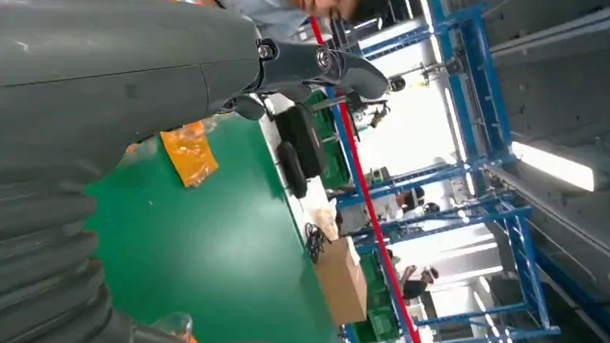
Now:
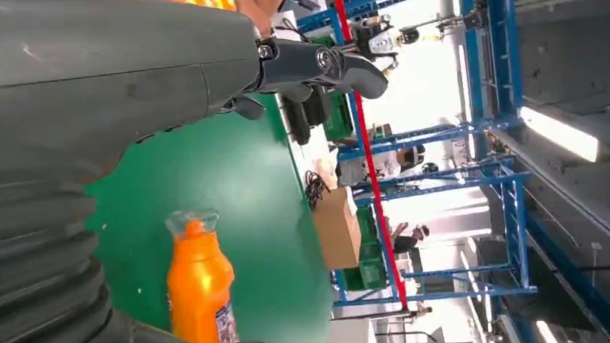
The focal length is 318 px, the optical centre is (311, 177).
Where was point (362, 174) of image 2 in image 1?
[363, 220]
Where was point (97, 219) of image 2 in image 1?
hidden
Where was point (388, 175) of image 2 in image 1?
[389, 219]
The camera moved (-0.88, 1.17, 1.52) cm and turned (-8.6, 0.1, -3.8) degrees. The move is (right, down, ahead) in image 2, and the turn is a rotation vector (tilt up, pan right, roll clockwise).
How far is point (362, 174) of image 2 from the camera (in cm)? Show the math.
Match in image 1: (363, 220)
Lens distortion: small
Corrected for the turn = (363, 220) rotated by (8.6, -0.1, 3.8) degrees = (361, 175)
Disparity in x = 361 - 362 = -1 px, too small to triangulate
Estimated depth ~ 279.0 cm
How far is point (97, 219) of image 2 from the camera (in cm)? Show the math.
Match in image 1: hidden, so can't triangulate
Estimated depth ~ 31.7 cm
